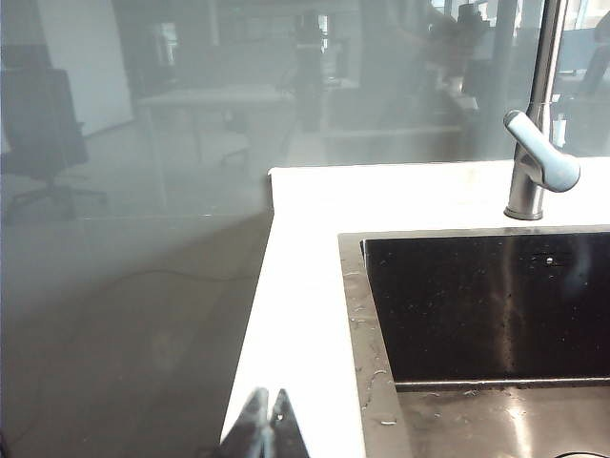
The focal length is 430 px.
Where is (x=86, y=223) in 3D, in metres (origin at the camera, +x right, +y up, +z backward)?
(-0.337, 0.010, -0.646)

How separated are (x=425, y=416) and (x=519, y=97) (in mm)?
435

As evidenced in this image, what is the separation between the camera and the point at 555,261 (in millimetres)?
506

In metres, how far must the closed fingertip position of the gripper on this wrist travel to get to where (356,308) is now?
0.275

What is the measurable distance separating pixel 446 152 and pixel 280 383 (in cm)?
45.0

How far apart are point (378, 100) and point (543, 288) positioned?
318 millimetres

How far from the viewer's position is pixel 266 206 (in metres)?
0.642

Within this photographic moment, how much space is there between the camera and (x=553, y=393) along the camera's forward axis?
0.541m

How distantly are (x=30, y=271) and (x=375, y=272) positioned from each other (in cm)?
53.5

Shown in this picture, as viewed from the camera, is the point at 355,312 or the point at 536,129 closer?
the point at 355,312

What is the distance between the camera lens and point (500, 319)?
0.530 m

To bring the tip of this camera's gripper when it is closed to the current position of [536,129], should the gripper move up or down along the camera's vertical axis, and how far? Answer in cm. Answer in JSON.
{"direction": "up", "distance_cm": 14.7}

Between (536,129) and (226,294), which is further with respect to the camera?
(226,294)

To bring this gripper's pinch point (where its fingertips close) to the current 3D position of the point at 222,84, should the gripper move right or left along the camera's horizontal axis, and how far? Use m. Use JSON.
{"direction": "left", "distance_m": 0.112}

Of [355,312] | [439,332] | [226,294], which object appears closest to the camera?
[355,312]

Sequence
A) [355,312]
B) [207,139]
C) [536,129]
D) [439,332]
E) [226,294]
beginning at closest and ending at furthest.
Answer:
[355,312] → [536,129] → [439,332] → [207,139] → [226,294]

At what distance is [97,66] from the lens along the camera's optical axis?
56.9 cm

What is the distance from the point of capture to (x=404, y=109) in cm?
59.9

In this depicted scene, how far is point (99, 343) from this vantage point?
2.362 feet

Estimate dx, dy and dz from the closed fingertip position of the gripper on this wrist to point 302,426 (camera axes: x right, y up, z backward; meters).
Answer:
(0.003, -0.076, -0.157)

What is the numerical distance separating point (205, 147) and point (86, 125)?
16.2 cm

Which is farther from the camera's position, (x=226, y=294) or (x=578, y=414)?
(x=226, y=294)

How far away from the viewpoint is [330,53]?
57.3 centimetres

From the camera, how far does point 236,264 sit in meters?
0.673

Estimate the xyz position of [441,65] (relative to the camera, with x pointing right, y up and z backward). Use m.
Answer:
(0.171, 0.220, -0.579)

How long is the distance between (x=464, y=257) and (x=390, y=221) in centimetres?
10.5

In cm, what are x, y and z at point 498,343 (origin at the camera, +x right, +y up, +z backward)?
(23.0, -14.2, -54.2)
